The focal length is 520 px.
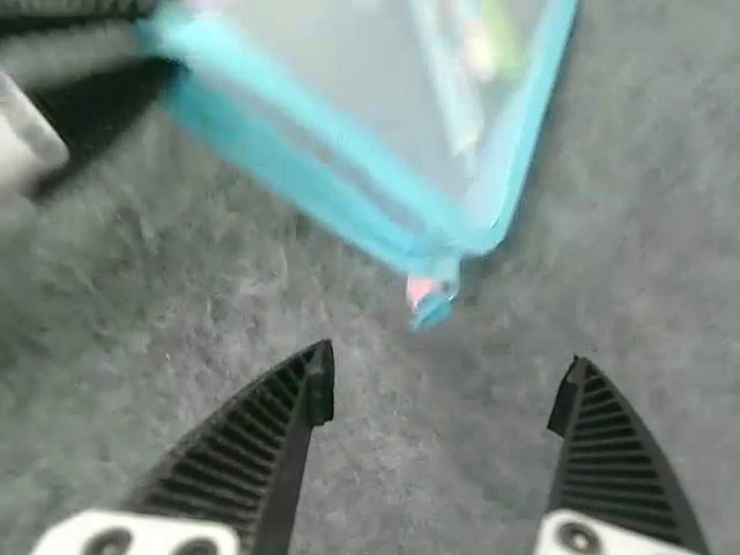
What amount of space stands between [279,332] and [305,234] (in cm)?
4.7

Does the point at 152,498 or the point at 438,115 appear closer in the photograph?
the point at 152,498

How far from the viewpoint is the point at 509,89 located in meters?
0.259

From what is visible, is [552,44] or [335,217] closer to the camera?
[335,217]

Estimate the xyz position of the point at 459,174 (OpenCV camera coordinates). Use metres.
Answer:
(0.038, -0.050, 0.250)

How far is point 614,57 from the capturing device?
269mm

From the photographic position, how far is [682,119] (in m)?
0.271

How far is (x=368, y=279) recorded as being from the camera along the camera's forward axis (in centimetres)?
24.4

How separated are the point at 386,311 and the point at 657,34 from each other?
204mm

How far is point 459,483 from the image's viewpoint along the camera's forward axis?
24.2cm

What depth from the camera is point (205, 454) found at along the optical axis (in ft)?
0.300

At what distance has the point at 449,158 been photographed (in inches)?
9.83

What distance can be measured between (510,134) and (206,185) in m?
0.145

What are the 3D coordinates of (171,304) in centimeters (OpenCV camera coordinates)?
(-9.2, 1.2, 23.2)

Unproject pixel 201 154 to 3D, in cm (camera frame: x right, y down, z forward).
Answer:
(-8.1, -5.7, 23.9)

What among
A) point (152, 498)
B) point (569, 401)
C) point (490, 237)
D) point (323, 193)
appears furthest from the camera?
point (490, 237)

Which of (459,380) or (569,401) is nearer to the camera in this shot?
(569,401)

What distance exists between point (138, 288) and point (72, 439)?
0.070 m

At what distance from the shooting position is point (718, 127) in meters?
0.273

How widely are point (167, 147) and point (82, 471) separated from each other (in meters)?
0.145

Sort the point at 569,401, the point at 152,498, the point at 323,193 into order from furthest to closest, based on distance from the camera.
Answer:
the point at 323,193 > the point at 569,401 > the point at 152,498

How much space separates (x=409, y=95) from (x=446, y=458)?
0.563 ft

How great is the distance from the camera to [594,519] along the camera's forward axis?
0.079 m
